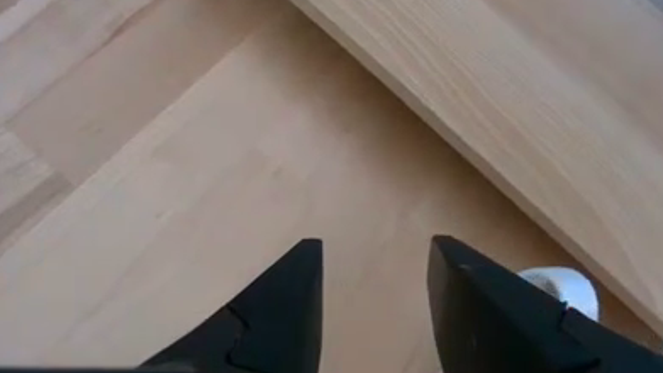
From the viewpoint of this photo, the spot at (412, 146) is 33.3 centimeters away.
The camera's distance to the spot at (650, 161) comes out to 33.7 centimeters.
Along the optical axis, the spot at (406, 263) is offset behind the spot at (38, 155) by 5.1 centimeters.
